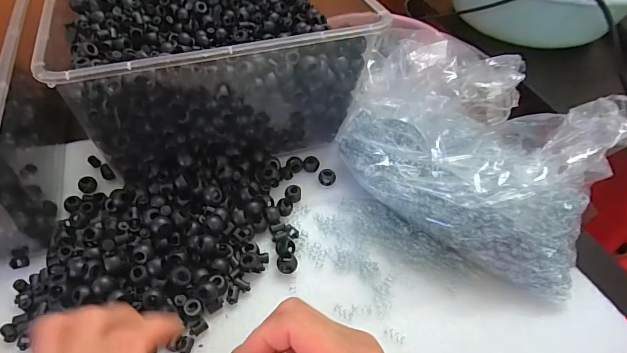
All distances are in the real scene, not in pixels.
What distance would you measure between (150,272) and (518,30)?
0.605m

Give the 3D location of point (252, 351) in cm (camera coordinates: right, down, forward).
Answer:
(-3.6, 10.4, 22.3)

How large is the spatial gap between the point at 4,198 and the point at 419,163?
370mm

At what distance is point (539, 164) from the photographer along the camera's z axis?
0.330 meters

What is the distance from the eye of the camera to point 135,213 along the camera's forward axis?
1.083 feet

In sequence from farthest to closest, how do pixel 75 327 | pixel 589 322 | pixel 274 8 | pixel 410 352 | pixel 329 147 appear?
1. pixel 274 8
2. pixel 329 147
3. pixel 589 322
4. pixel 410 352
5. pixel 75 327

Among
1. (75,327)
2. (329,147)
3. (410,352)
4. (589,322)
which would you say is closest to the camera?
(75,327)

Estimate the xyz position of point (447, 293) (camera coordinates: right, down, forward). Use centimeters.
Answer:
(11.2, 10.1, 34.2)

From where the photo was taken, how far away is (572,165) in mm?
313

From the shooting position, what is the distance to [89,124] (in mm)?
328

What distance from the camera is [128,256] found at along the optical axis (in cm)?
31.0

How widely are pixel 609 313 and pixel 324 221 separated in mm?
242

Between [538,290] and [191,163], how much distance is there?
1.066ft

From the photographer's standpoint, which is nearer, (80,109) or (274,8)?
(80,109)

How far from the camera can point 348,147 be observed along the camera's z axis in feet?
1.326

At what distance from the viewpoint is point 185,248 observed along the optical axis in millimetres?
329

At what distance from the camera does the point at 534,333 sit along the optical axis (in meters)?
0.332

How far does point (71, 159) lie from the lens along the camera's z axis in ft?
1.354

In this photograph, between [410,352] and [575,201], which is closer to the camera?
[410,352]

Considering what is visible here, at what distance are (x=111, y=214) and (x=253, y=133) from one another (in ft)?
0.520

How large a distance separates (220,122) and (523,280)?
29.9 centimetres

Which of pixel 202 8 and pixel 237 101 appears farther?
pixel 202 8

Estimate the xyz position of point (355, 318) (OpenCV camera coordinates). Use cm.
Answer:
(3.3, 11.5, 31.6)
